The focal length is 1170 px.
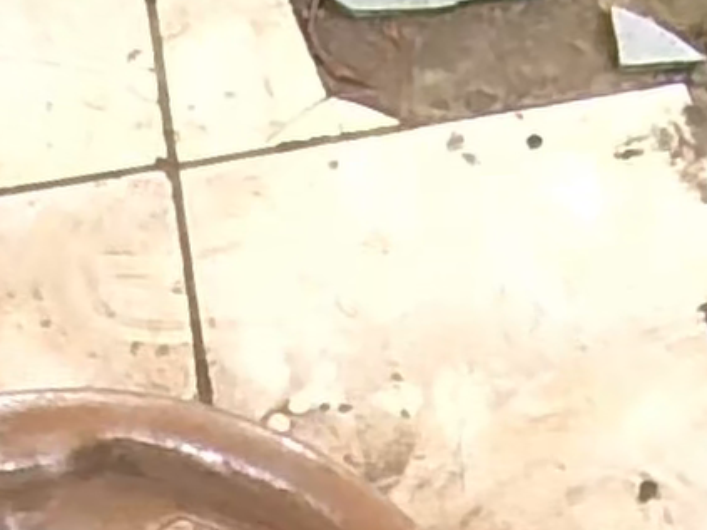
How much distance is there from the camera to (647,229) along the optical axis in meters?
0.833

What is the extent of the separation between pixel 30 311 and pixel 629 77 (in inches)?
19.02

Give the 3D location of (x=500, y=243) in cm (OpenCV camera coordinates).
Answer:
(10.4, -1.5, 82.8)

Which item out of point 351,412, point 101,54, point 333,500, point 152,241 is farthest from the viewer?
point 101,54

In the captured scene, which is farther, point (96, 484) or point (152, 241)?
point (152, 241)

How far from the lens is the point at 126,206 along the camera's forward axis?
2.825ft

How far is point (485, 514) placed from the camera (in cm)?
73.0

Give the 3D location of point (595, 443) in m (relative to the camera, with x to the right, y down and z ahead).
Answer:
(0.156, 0.115, 0.753)

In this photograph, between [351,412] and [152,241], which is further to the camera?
[152,241]

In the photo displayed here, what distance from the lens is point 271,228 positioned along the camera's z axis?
33.29 inches

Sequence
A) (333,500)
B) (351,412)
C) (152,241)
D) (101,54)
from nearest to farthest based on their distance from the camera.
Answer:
(333,500) → (351,412) → (152,241) → (101,54)

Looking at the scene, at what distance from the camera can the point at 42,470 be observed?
1.152ft

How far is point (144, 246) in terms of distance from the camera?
84.2cm

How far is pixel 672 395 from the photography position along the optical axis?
77.0 centimetres

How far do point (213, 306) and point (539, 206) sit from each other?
0.243m

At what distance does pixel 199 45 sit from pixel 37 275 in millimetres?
231

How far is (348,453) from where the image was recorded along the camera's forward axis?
0.751 meters

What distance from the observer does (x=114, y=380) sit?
30.92 inches

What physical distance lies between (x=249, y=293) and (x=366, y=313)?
0.083 metres

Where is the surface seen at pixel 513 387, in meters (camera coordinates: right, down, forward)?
(0.106, 0.081, 0.773)

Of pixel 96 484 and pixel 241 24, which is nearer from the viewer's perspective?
pixel 96 484

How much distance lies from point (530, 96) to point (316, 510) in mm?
613

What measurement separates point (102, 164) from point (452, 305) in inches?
11.21
